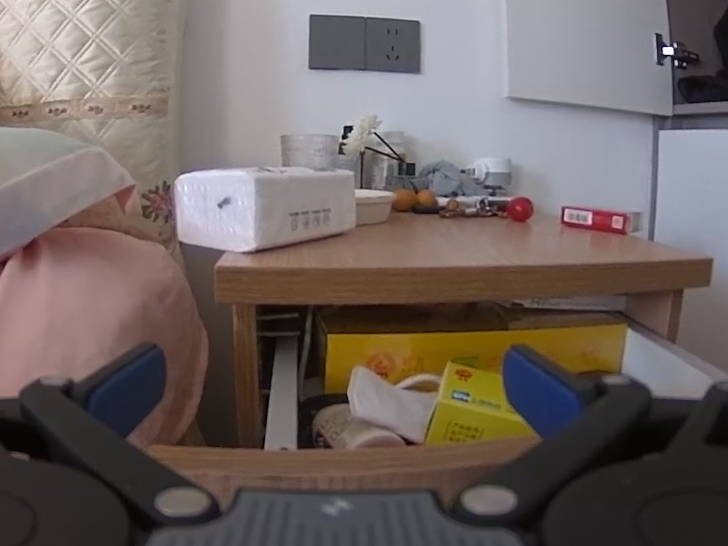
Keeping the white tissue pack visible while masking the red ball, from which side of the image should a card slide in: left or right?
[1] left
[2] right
2
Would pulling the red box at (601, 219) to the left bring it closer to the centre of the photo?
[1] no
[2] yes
2
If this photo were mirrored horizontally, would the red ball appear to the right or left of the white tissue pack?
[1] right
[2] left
2
